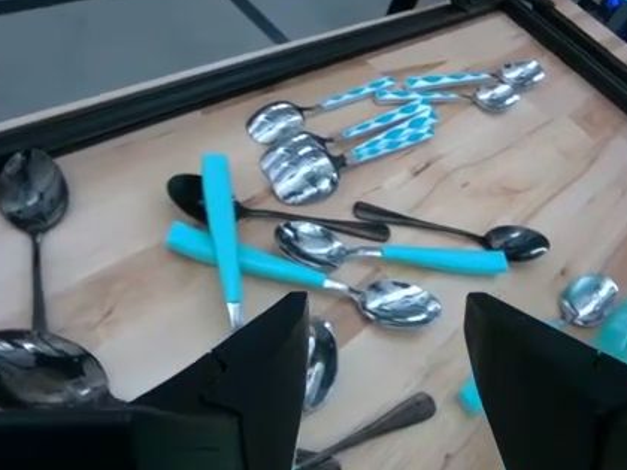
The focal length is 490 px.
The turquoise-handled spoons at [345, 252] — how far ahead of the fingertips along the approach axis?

0.236 m.

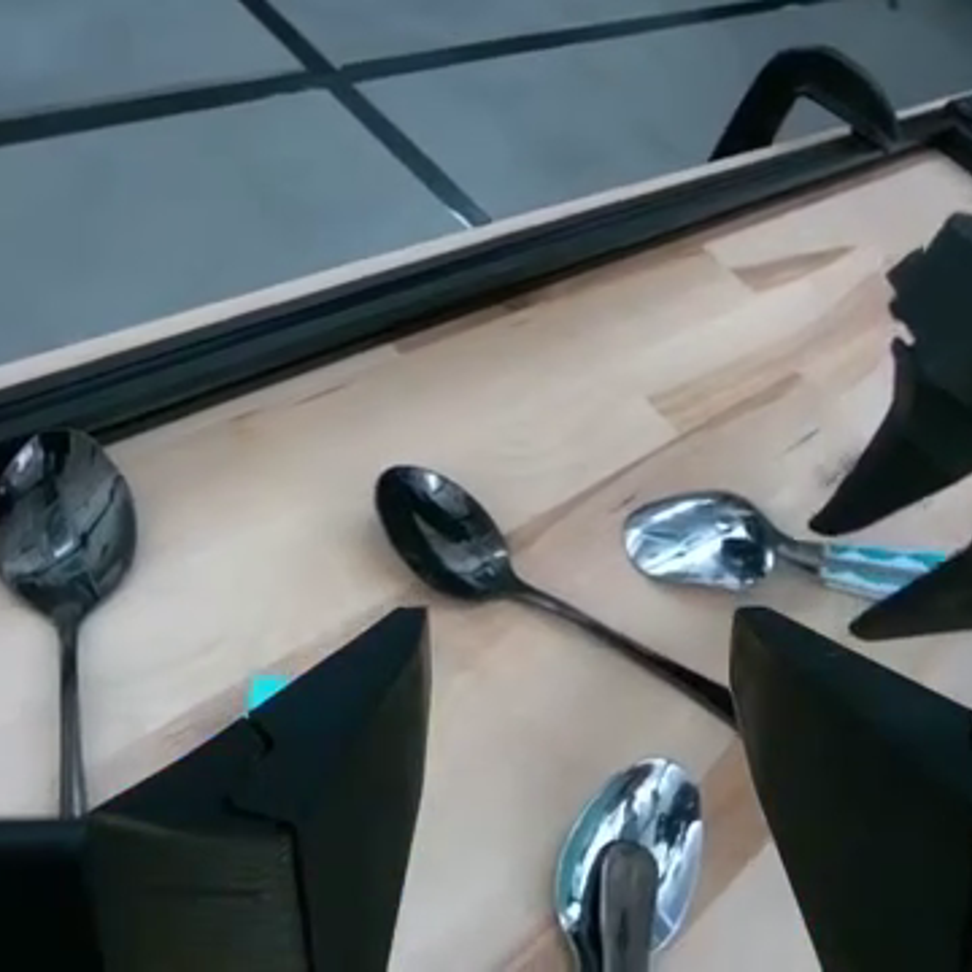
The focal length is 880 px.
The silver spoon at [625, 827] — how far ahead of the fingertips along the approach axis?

0.100 m.

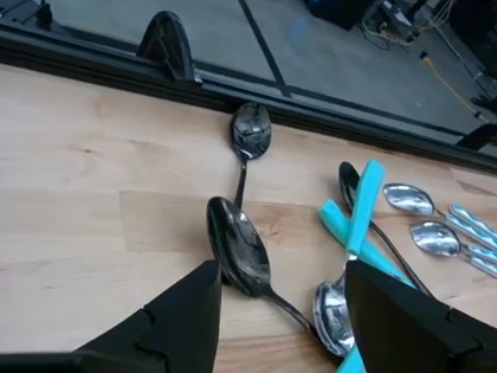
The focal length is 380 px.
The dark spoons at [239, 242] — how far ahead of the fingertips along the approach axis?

0.114 m.

